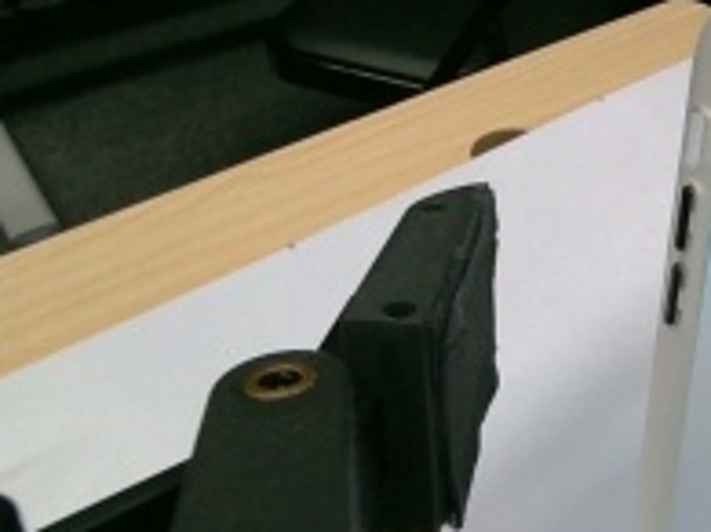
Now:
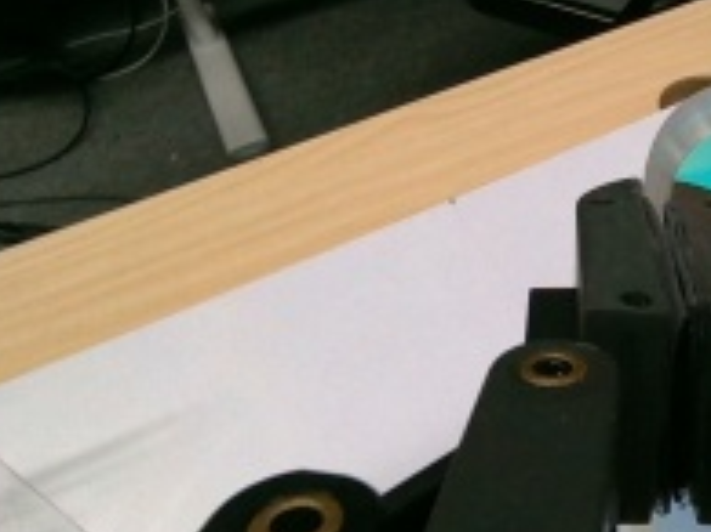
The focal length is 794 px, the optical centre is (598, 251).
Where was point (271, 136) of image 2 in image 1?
[61, 218]
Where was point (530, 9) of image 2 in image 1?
[339, 78]
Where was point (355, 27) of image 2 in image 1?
[150, 102]
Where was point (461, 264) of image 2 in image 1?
[304, 299]
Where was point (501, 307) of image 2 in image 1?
hidden
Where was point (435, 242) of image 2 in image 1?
[278, 283]
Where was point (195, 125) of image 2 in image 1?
out of view
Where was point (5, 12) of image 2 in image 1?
out of view
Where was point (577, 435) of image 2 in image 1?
on the gripper
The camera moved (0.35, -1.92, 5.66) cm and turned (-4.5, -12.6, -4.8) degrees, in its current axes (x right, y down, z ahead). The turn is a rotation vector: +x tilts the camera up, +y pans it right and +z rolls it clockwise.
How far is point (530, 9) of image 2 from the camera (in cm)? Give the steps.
In image 1: (339, 78)
Lens distortion: small
Corrected for the turn = (339, 78) rotated by (4.5, 12.6, 4.8) degrees = (536, 7)
Disparity in x = 536 - 530 = 6 px, too small to triangulate
Depth ~ 88.1 cm
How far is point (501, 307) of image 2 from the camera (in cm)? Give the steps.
In image 1: hidden, so can't triangulate
Depth ~ 29.6 cm
